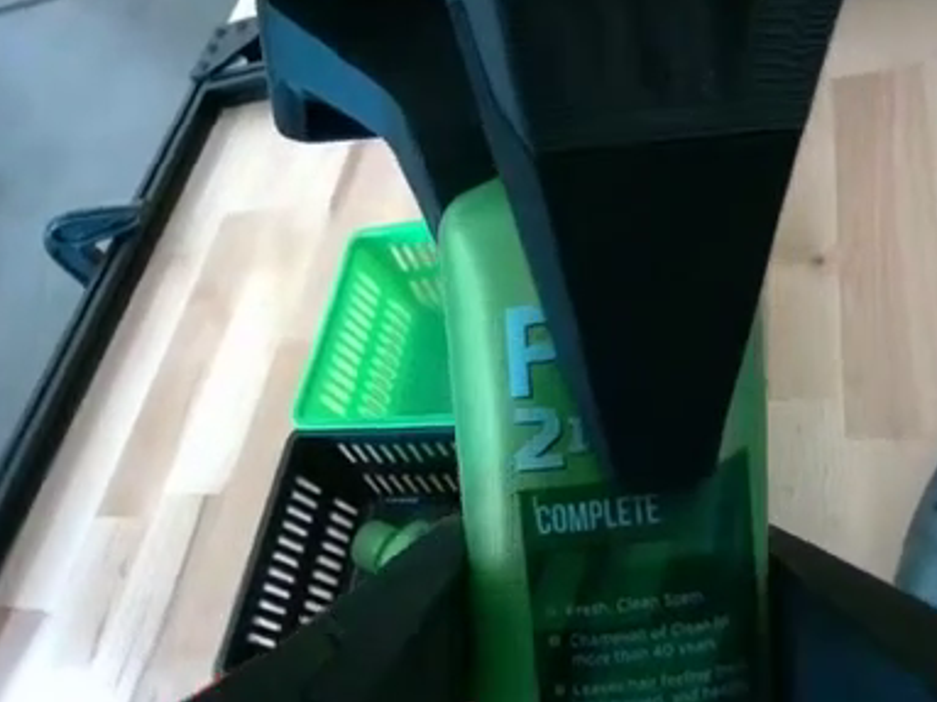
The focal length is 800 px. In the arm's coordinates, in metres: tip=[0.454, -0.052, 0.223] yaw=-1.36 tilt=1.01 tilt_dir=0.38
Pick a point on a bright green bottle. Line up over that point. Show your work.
Bright green bottle: at (612, 532)
Where the gripper would land: (613, 553)
Error right in the picture ≈ 0.005 m
Error up in the picture ≈ -0.010 m, ignoring height (the point only appears above the landing spot because of the viewpoint)
Picture right, in the arm's axes = (cos(yaw), sin(yaw)) = (cos(-1.36), sin(-1.36)) = (0.209, -0.978)
Picture up, in the arm's axes = (-sin(yaw), cos(yaw)) = (0.978, 0.209)
Move = error right × picture right + error up × picture up = 0.005 × (0.209, -0.978) + (-0.010) × (0.978, 0.209) = (-0.009, -0.007) m
Goal = tip + move = (0.454, -0.052) + (-0.009, -0.007) = (0.445, -0.059) m
Length of the move = √((-0.009)² + (-0.007)²) = 0.011 m
Lined up to begin with (within 0.02 m)? 0.011 < 0.02, so yes
